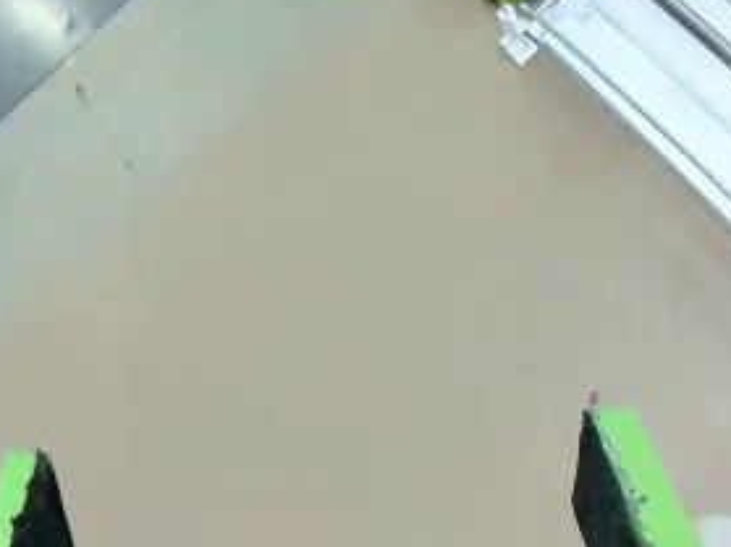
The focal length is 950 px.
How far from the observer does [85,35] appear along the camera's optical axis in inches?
74.36

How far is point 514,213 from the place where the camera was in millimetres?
548

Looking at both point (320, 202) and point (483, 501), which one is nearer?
point (483, 501)

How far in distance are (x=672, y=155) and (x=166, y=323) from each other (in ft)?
1.084

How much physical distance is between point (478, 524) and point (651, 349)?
0.133m

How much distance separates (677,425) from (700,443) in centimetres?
1.7

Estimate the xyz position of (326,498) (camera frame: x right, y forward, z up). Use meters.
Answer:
(-0.021, 0.541, -0.131)

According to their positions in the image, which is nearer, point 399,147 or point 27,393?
point 399,147

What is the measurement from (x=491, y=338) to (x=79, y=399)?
0.909ft

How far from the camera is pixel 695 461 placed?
0.479 meters

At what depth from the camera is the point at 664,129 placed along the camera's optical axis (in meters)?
0.522

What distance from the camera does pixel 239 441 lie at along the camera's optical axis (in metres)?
0.568

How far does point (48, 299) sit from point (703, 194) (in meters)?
0.438

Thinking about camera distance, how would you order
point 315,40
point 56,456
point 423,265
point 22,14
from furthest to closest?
point 22,14 → point 315,40 → point 56,456 → point 423,265

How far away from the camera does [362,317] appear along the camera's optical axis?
0.563 metres

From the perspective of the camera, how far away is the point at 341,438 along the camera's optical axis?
54.8cm

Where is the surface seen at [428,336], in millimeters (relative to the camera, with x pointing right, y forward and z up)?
(37, 546, -36)

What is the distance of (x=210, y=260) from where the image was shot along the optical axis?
60.7 cm

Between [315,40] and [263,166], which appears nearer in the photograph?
[263,166]

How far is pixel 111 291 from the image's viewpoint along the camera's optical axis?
62.7cm

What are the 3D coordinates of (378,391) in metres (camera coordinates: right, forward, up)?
(0.008, 0.548, -0.068)

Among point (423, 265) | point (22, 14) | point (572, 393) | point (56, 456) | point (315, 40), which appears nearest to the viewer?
point (572, 393)

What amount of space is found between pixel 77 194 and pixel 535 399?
1438 mm
